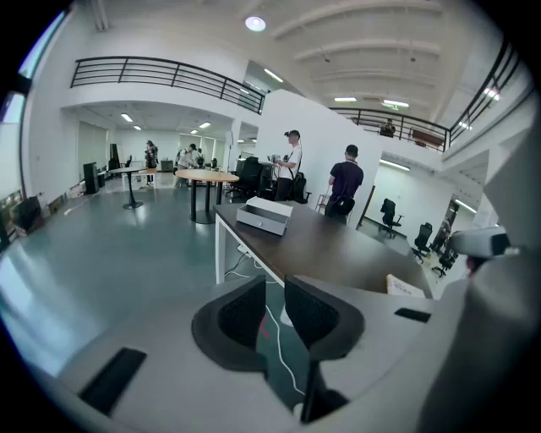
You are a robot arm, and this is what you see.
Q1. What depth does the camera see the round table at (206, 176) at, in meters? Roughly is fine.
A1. 1.56 m

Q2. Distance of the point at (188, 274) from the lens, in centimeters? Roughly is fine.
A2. 104 cm

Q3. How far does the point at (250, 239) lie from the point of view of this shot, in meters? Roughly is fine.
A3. 0.50 m

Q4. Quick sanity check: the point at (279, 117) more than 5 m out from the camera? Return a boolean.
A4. false

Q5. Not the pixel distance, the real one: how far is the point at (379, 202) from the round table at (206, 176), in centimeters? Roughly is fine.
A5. 469 cm

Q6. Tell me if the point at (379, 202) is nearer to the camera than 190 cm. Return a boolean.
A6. false

